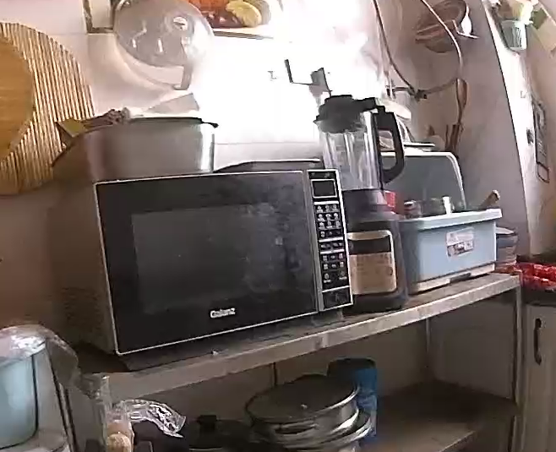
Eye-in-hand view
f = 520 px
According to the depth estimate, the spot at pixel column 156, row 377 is 71.4 centimeters from the camera.
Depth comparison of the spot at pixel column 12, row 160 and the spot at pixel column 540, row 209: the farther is the spot at pixel column 540, row 209.
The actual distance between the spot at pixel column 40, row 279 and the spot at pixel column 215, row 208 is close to 43.0 centimeters.
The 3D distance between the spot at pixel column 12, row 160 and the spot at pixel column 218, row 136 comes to 50.1 centimeters.
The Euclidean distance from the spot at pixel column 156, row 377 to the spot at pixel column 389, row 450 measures 68.9 centimeters.
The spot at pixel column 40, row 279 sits 97.8 centimeters from the camera.
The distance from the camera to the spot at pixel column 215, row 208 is 82.9 centimeters.
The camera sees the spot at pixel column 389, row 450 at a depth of 113.7 centimeters.
